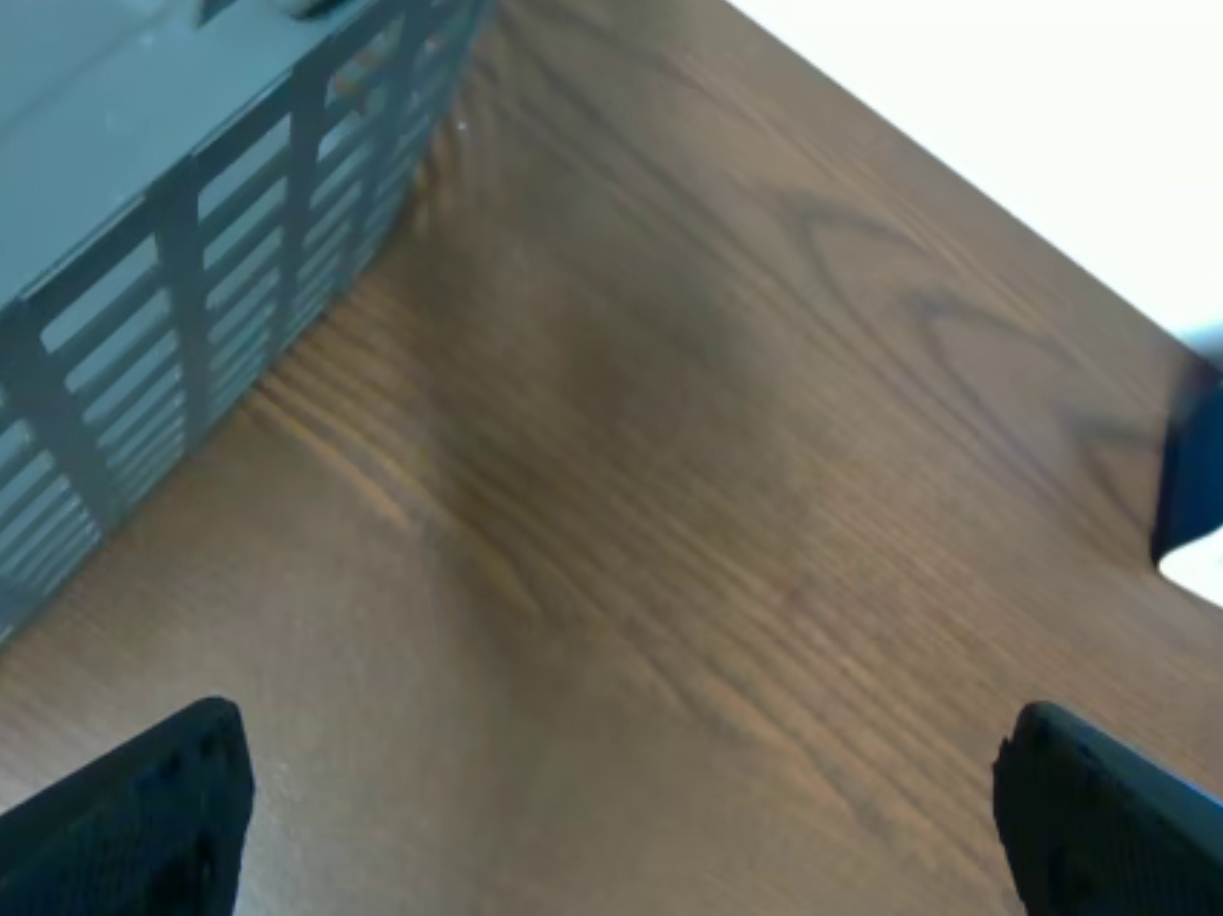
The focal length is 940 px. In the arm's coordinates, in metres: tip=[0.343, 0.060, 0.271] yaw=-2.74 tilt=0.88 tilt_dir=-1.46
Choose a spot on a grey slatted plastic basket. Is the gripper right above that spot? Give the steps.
Grey slatted plastic basket: pixel (78, 239)
Spot straight below the gripper: (356, 770)
Offset right in the image ≈ -0.062 m
Offset up in the image ≈ 0.057 m
Image right, in the arm's axes = (cos(yaw), sin(yaw)) = (cos(-2.74), sin(-2.74)) = (-0.920, -0.391)
Image up, in the arm's axes = (-sin(yaw), cos(yaw)) = (0.391, -0.920)
Move = offset right × image right + offset up × image up = -0.062 × (-0.920, -0.391) + 0.057 × (0.391, -0.920) = (0.079, -0.028) m
Target = tip + move = (0.343, 0.060) + (0.079, -0.028) = (0.422, 0.032) m
Distance to move = √(0.079² + (-0.028)²) = 0.084 m
Lined up (within 0.02 m)? 0.084 ≥ 0.02, so no
